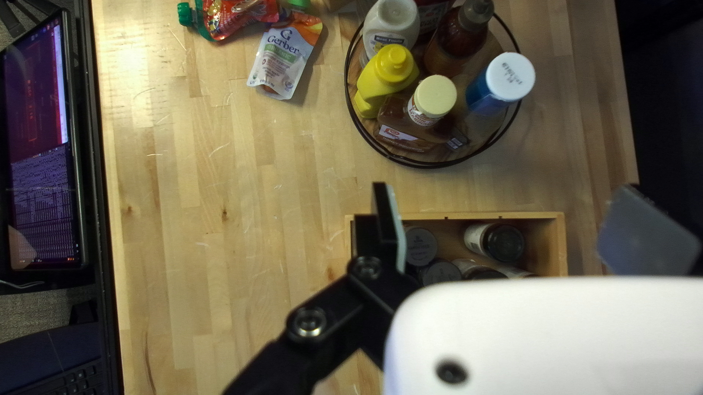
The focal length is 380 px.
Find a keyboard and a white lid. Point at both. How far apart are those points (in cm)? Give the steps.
Keyboard: pixel (74, 379), depth ≈ 70.8 cm
White lid: pixel (511, 70), depth ≈ 32.0 cm
Gap across the image ≈ 77.8 cm
Depth gap = 70.8 - 32.0 = 38.8 cm
Straight-line distance = √(gap across the image² + depth gap²) = √(77.8² + 38.8²) = 86.9 cm
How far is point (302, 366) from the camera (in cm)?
9.2
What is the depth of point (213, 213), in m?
0.55
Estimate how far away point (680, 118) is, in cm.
66.1
